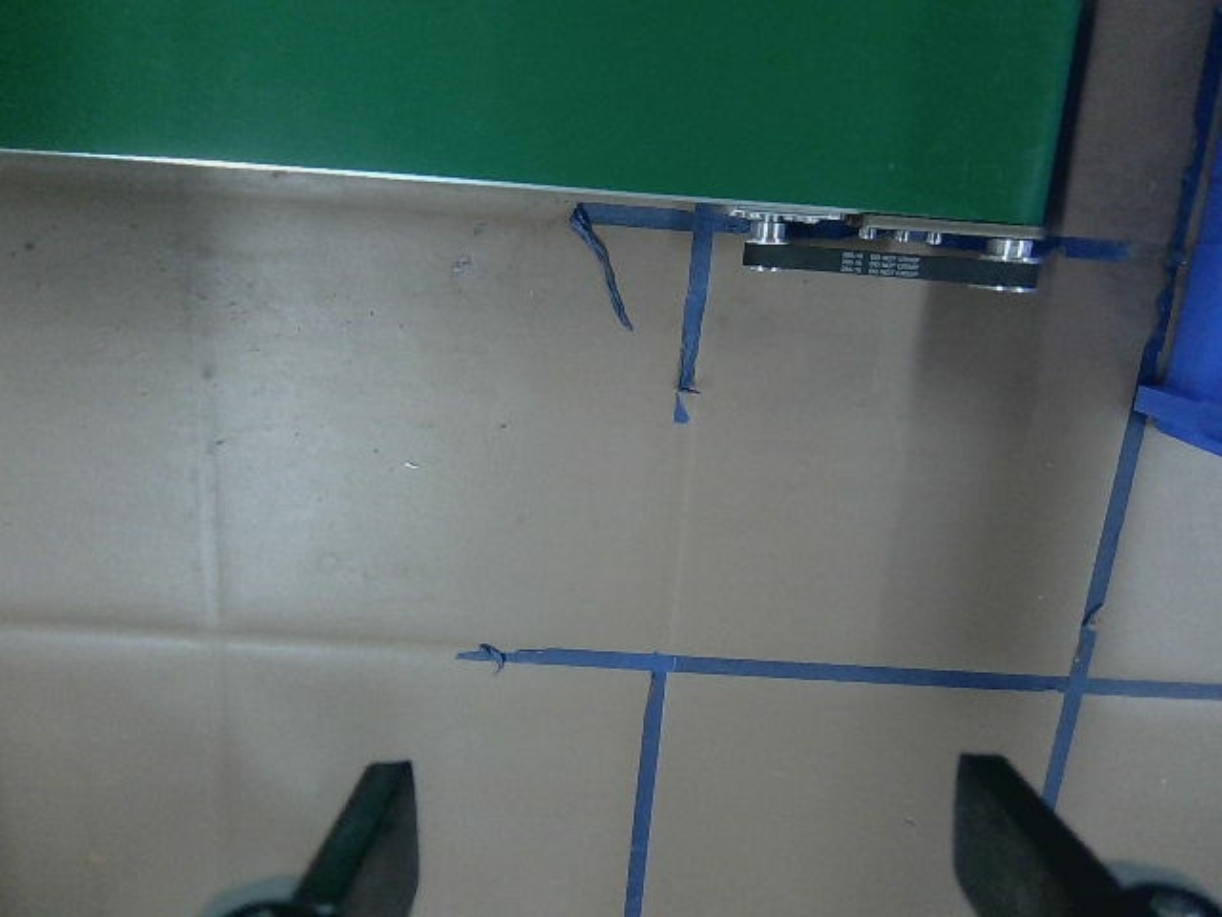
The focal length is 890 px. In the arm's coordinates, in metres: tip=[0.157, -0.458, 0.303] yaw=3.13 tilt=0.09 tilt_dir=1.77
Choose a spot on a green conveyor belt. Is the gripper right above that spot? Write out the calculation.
Green conveyor belt: pixel (535, 75)
Where the gripper would land: (627, 454)
Error right in the image ~ -0.034 m
Error up in the image ~ 0.171 m
Image right, in the arm's axes = (cos(yaw), sin(yaw)) = (cos(3.13), sin(3.13)) = (-1.000, 0.012)
Image up, in the arm's axes = (-sin(yaw), cos(yaw)) = (-0.012, -1.000)
Move = error right * image right + error up * image up = -0.034 * (-1.000, 0.012) + 0.171 * (-0.012, -1.000) = (0.032, -0.171) m
New position = tip + move = (0.157, -0.458) + (0.032, -0.171) = (0.189, -0.629) m
Length of the move = sqrt(0.032**2 + (-0.171)**2) = 0.174 m
Lined up (within 0.02 m)? 0.174 >= 0.02, so no
